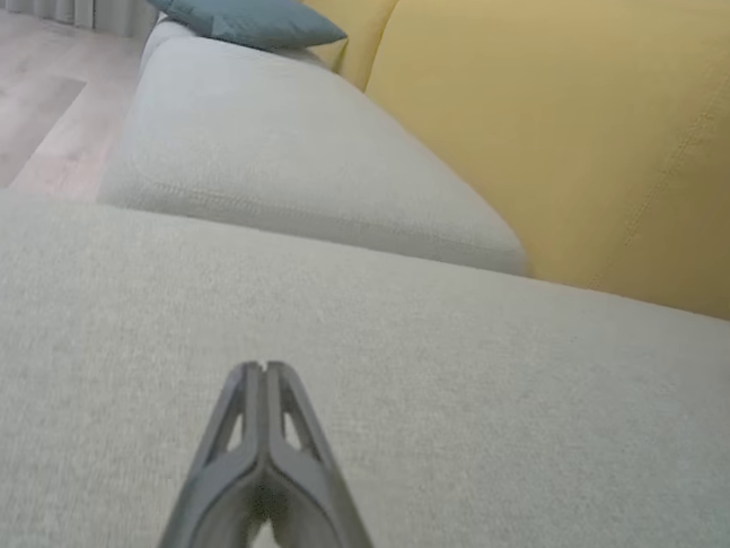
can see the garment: N
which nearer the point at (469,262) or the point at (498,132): the point at (469,262)
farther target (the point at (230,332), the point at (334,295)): the point at (334,295)
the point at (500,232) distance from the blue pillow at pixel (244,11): 117.9 centimetres
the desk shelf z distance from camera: not found
